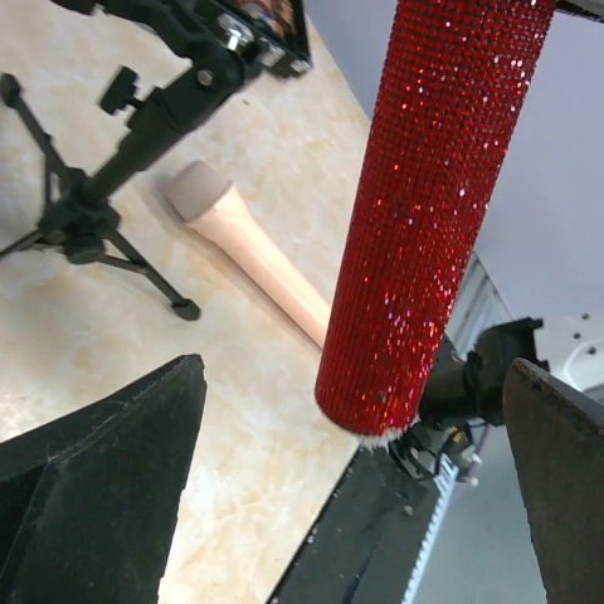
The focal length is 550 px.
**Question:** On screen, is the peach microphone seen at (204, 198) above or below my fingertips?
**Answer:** above

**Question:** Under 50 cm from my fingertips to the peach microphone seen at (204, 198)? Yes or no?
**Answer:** yes

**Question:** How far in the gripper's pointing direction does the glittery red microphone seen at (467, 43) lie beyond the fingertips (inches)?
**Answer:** about 1.8 in

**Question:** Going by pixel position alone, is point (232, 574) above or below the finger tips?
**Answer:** below

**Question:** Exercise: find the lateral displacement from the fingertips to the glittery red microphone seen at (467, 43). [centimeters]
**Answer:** right by 2.8 cm

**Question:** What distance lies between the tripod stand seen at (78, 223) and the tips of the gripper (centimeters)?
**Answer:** about 21.5 cm

